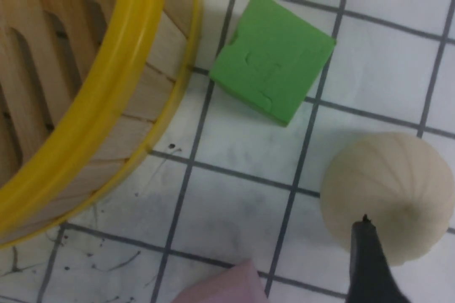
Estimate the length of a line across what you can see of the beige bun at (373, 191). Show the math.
Real size ~ 5.1 cm
Edge pixels: (324, 176), (452, 215)
Size in pixels = sqrt((452 - 324)**2 + (215 - 176)**2) = 134 px
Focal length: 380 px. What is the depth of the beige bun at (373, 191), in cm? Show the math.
Distance from the camera = focal length * real size / size in pixels = 380 * 5.1 / 134 = 14.5 cm
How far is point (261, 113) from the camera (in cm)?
16.3
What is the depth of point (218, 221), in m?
0.175
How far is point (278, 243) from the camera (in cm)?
17.5
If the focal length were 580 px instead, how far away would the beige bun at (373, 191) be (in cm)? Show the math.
Distance from the camera = focal length * real size / size in pixels = 580 * 5.1 / 134 = 22.1 cm
